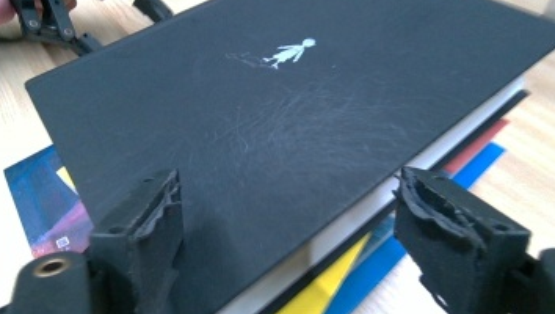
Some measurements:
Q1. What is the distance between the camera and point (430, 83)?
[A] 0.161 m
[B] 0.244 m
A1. A

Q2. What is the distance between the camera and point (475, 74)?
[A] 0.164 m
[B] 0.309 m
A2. A

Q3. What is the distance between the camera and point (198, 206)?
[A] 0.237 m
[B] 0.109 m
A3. B

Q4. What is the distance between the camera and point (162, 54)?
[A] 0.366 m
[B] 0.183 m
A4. B

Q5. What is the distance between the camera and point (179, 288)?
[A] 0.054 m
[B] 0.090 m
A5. B

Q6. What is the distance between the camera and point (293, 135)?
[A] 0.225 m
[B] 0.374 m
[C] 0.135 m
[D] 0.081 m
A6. C

